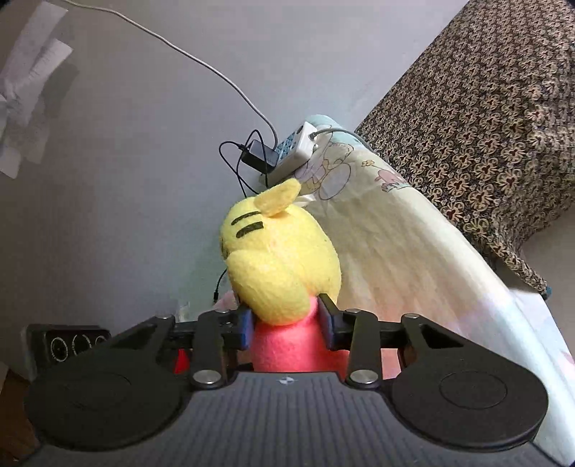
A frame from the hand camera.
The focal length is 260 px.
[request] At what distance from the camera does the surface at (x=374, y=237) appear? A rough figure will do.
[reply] around 26 centimetres
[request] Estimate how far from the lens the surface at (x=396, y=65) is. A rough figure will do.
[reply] around 58 centimetres
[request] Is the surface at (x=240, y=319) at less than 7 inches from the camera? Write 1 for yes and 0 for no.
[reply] 1
